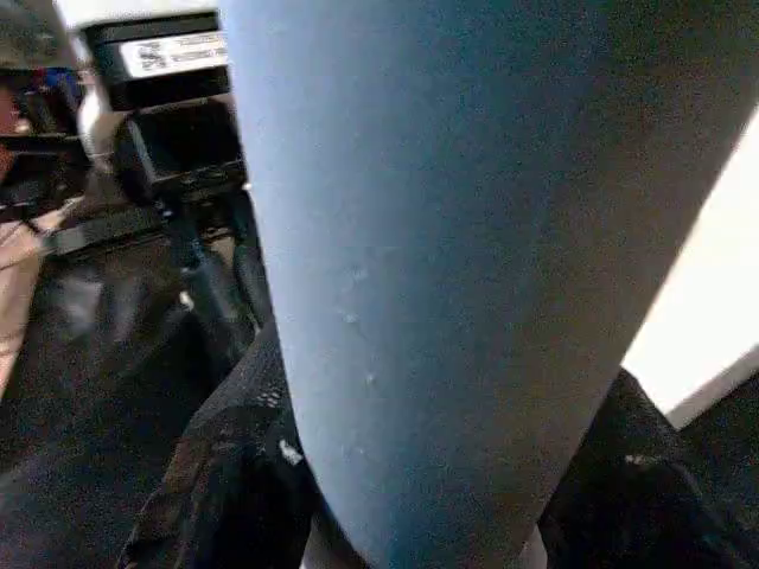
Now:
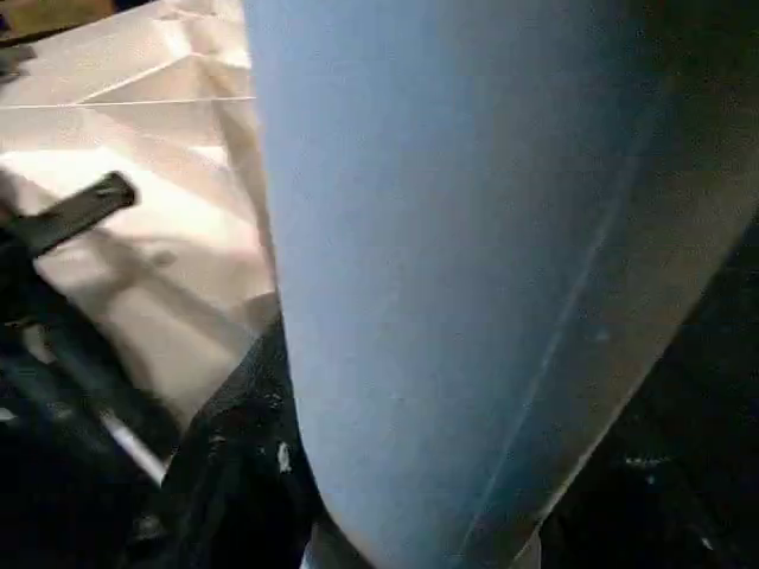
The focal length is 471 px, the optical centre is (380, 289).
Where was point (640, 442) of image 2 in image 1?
on the gripper
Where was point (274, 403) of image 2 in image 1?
on the gripper
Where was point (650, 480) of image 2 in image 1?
on the gripper
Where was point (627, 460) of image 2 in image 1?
on the gripper
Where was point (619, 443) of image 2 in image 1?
on the gripper
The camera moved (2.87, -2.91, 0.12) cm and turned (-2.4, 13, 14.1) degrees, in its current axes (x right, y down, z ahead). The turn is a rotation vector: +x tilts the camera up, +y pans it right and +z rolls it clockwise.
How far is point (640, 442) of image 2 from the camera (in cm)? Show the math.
Same point in image 1: it moves with the camera, so can't triangulate
Depth ~ 6.3 cm
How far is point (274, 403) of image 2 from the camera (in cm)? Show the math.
Same point in image 1: it moves with the camera, so can't triangulate
Depth ~ 7.0 cm
